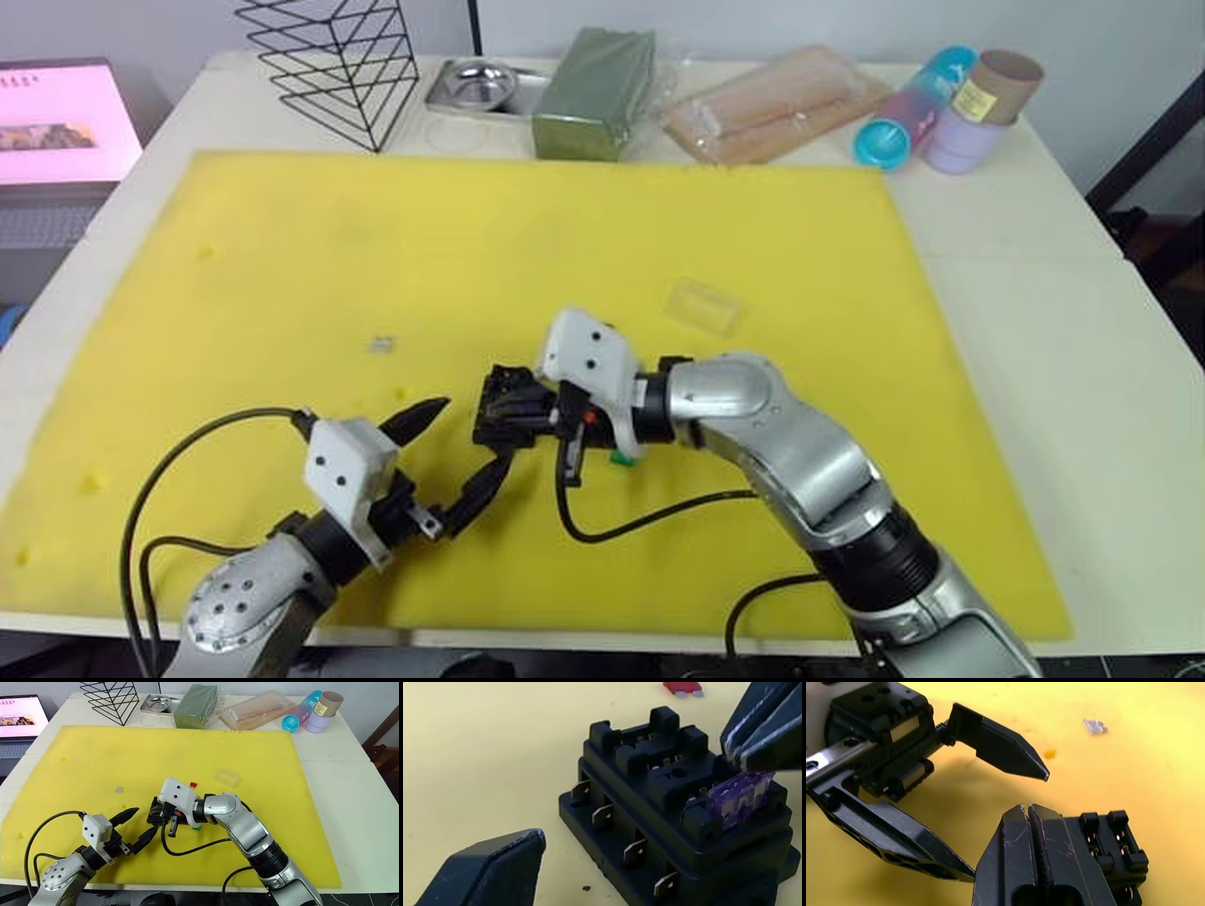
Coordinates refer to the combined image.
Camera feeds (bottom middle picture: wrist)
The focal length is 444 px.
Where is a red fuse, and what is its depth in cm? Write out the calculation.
Pixel: (681, 683)
Opposite edges: (664, 687), (700, 684)
Apparent span = √((700 - 664)² + (687 - 684)²) = 36 px
True span ≈ 2.1 cm
Distance from the camera = focal length × true span / apparent span = 444 × 2.1 / 36 = 25.9 cm
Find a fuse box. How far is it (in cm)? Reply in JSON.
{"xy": [676, 838], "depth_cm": 11.4}
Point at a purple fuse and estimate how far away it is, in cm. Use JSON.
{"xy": [737, 800], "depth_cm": 11.2}
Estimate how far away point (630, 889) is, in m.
0.125
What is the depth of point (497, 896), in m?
0.075
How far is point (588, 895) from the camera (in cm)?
13.0
